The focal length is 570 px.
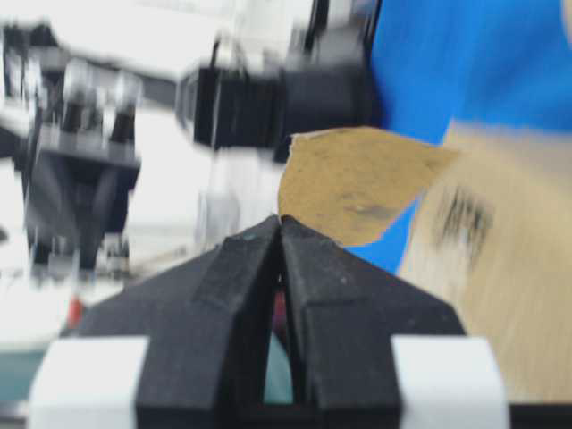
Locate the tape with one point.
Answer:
[357, 184]

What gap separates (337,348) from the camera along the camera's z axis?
66 millimetres

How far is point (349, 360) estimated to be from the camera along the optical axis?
0.06m

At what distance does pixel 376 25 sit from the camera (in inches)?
20.62

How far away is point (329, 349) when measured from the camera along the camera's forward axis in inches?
2.61

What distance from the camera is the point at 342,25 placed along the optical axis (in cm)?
56.7

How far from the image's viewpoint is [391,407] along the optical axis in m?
0.06

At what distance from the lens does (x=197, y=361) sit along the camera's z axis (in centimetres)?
6.3
